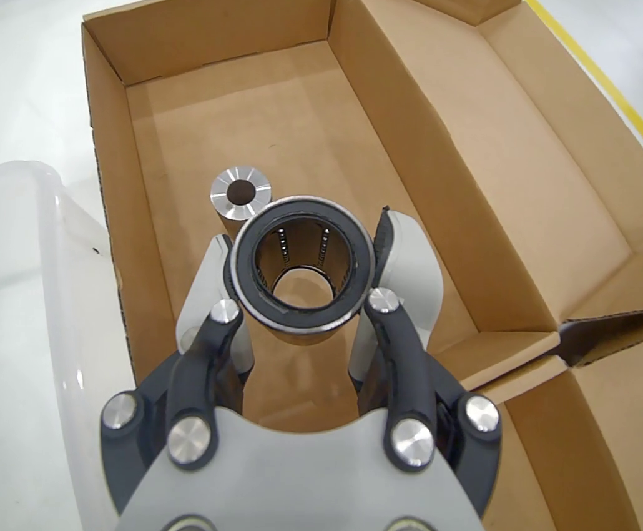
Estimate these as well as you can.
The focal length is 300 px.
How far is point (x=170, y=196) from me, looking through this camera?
8.9 inches.
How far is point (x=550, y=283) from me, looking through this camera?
6.6 inches.
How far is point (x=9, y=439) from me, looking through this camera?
7.2 inches.
